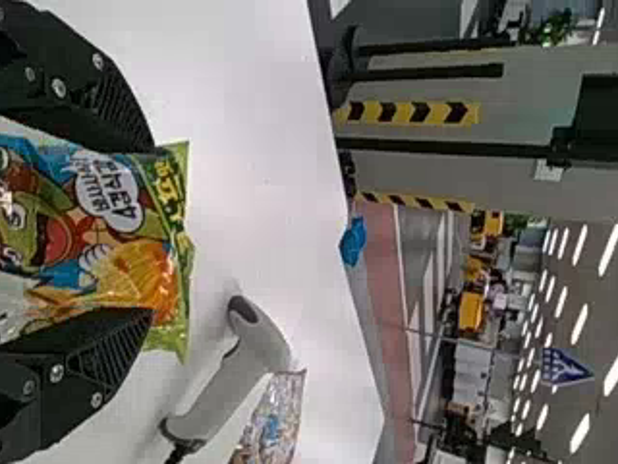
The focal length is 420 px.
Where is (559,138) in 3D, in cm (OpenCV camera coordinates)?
(84.8, -31.9, 144.1)

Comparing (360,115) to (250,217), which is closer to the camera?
(250,217)

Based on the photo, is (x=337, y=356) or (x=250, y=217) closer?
(x=250, y=217)

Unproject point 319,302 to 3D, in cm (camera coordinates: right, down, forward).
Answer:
(2.0, 13.7, 81.5)

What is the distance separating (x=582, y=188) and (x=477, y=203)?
53.3 centimetres

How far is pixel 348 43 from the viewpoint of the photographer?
8.436ft

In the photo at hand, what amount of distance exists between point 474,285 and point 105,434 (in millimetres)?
9130

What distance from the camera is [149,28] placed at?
0.330 meters

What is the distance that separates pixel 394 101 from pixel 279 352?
2.274 m

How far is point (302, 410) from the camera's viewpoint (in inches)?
31.67

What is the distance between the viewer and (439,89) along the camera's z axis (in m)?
2.458

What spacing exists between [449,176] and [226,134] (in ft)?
7.521

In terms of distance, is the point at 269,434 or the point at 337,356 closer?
the point at 269,434

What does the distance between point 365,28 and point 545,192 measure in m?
1.540

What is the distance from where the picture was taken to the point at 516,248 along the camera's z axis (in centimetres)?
912.4

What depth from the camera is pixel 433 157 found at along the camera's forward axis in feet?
8.123

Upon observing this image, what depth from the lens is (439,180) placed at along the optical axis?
2567mm

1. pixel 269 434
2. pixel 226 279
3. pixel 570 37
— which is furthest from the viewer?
pixel 570 37

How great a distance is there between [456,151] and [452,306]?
7.702m

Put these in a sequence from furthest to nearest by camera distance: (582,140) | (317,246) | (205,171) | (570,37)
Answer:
(570,37) → (582,140) → (317,246) → (205,171)

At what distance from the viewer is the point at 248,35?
44.2 centimetres

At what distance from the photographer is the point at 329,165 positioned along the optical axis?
0.677 m

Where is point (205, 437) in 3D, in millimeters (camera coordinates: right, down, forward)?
(-96, 192, 386)
